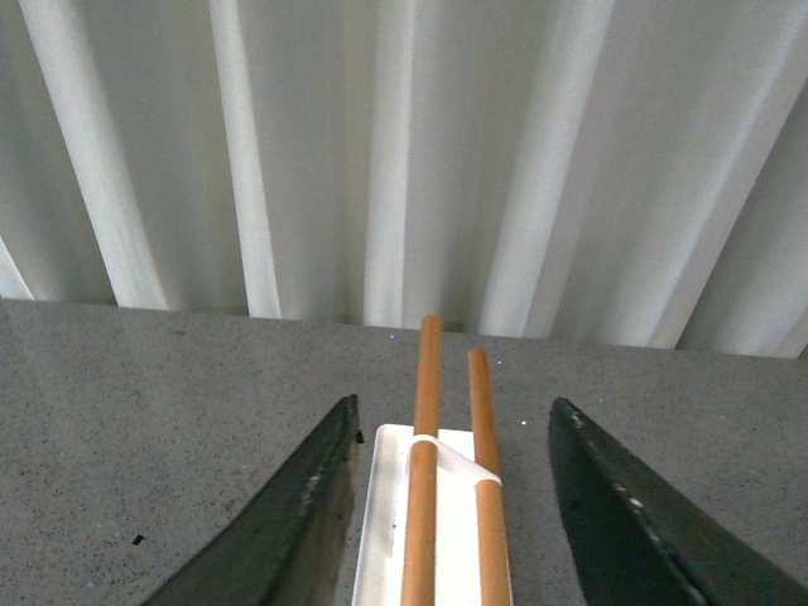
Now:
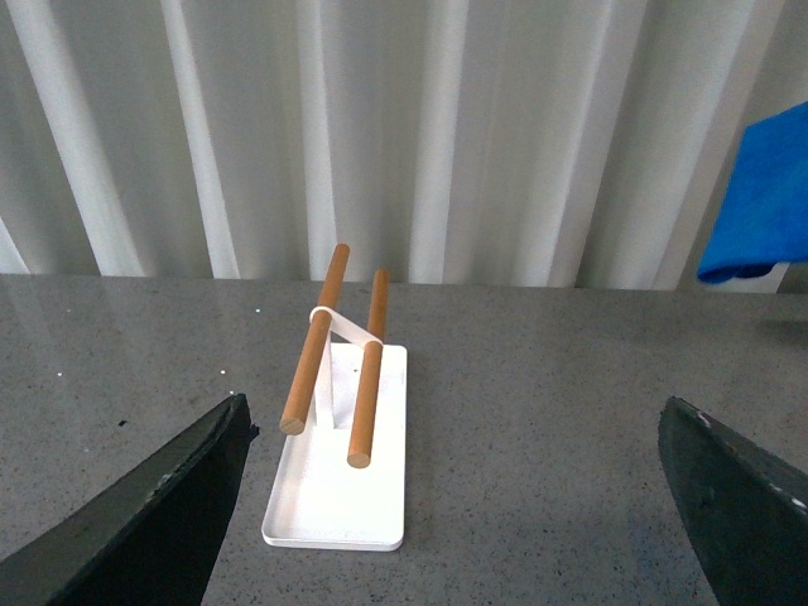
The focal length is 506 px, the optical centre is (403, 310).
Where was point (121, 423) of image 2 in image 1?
[137, 540]
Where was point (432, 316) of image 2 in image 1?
[515, 384]
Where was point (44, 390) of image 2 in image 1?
[40, 480]
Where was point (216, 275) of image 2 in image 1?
[253, 315]
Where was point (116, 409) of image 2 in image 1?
[131, 515]
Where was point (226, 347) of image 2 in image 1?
[268, 422]
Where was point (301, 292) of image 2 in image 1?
[354, 342]
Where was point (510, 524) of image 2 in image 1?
out of view
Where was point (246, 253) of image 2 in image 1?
[292, 291]
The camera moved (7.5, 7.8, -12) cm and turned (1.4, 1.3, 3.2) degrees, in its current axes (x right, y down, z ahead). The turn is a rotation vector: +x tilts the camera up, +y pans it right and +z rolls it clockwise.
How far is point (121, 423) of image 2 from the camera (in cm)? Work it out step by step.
In image 1: (137, 540)
Lens distortion: small
With the camera's turn undone = (137, 540) rotated by (-1.4, -1.3, -3.2) degrees = (133, 573)
Disparity in y = 573 - 423 = 150 px
Pixels from centre = 573 - 310 = 263 px
Depth = (focal length * move down - pixels from centre * move ahead) / disparity = (506 * 7.8 - 263 * (-12)) / 150 = (3946.8 - (-3156)) / 150 = 7102.8 / 150 = 47.4 cm
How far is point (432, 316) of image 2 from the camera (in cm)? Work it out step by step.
In image 1: (515, 384)
Lens distortion: small
With the camera's turn undone = (515, 384) rotated by (-1.4, -1.3, -3.2) degrees = (508, 390)
Disparity in x = 508 - 432 = 76 px
Pixels from centre = 508 - 403 = 105 px
Depth = (focal length * move right - pixels from centre * move ahead) / disparity = (506 * 7.5 - 105 * (-12)) / 76 = (3795 - (-1260)) / 76 = 5055 / 76 = 66.5 cm
